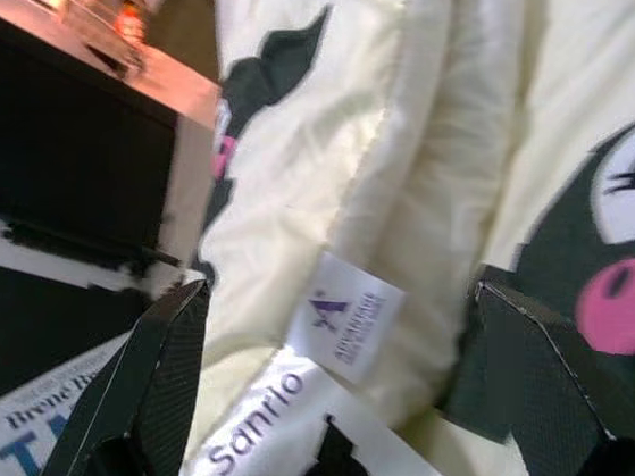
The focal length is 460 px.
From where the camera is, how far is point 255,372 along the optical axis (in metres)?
0.161

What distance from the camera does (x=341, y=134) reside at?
0.223m

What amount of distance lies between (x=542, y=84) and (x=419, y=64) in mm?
62

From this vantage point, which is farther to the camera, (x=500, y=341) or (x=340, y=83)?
(x=340, y=83)

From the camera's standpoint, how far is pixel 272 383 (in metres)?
0.156

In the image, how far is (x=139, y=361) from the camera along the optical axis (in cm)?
7.7

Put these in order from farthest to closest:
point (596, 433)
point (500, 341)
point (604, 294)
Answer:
point (604, 294) → point (500, 341) → point (596, 433)

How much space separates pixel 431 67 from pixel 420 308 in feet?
0.366

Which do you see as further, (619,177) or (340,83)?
(340,83)

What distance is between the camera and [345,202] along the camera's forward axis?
0.643 feet

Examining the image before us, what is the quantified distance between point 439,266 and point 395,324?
0.104 ft

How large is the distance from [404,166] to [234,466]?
13.3 cm

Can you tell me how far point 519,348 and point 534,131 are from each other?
152 mm

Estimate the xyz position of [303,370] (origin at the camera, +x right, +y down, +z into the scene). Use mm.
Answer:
(-5, 45, 157)

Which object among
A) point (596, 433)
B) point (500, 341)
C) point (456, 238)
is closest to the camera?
point (596, 433)

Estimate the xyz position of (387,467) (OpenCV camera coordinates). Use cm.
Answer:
(2.2, 7.2, 14.5)

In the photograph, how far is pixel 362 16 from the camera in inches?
9.53

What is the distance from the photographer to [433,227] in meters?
0.195

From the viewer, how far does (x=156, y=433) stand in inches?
2.89

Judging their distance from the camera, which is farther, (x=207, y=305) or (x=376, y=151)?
(x=376, y=151)

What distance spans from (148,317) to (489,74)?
202 mm

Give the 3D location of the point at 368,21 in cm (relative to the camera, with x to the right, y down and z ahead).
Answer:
(2.6, -11.3, 23.8)

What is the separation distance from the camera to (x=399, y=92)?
21.4cm
